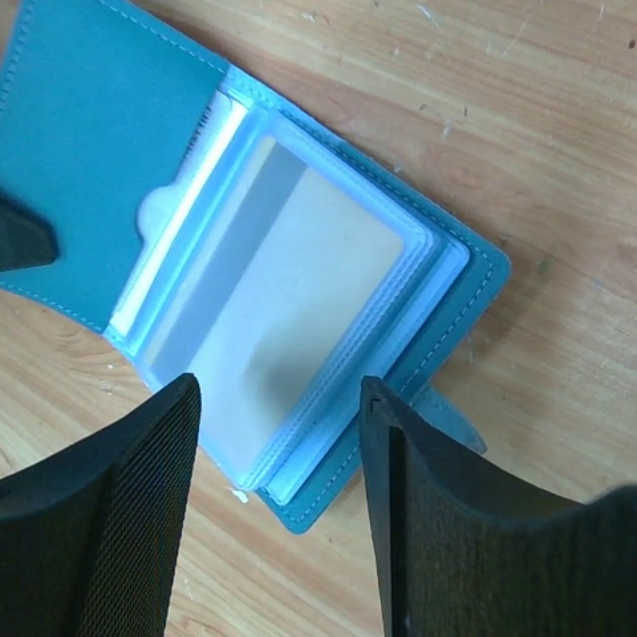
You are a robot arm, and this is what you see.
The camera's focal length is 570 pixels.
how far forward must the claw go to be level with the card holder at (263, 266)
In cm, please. Close to 4 cm.
